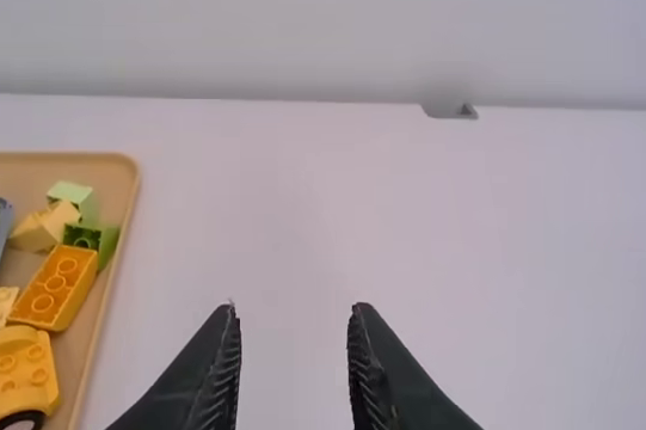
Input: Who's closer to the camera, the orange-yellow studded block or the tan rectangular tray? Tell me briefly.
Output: Should be the orange-yellow studded block.
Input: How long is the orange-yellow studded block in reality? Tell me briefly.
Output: I'd say 2.4 inches.
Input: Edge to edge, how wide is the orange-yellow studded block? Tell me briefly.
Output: Probably around 1.5 inches.
